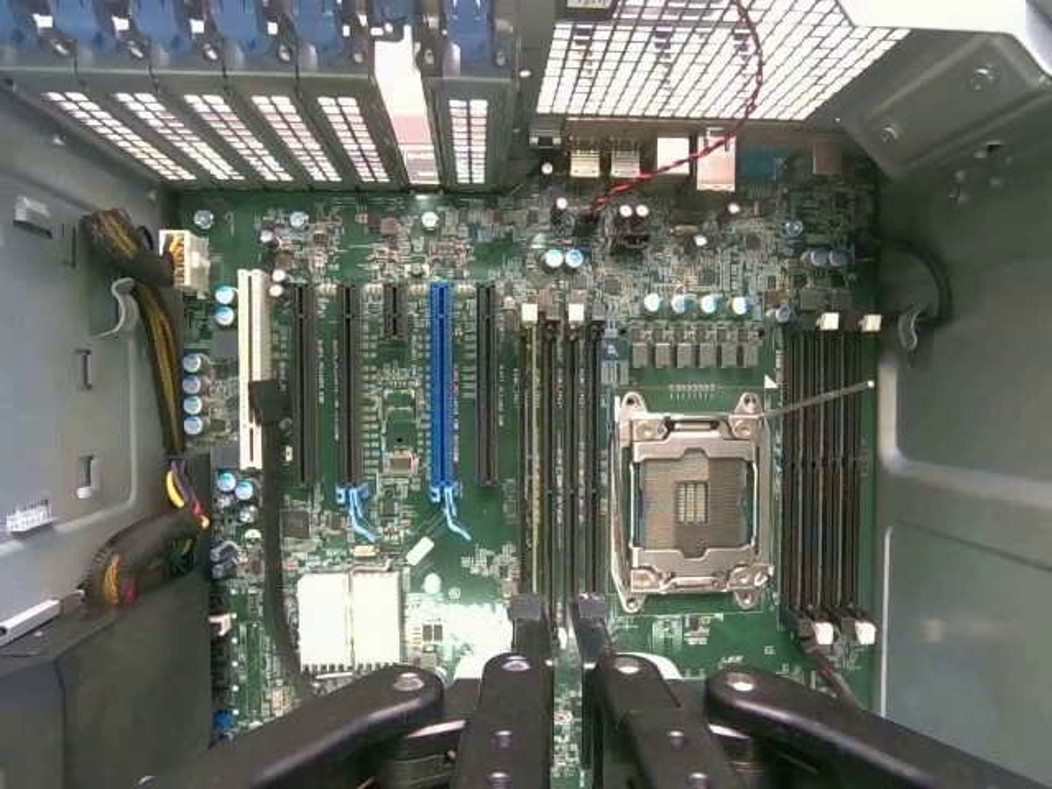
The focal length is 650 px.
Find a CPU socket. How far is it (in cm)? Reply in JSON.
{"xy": [687, 472], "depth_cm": 30.2}
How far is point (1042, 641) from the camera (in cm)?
22.1
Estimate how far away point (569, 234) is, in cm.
29.8
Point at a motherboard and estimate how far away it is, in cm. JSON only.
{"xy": [535, 378], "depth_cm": 29.6}
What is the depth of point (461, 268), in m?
0.295
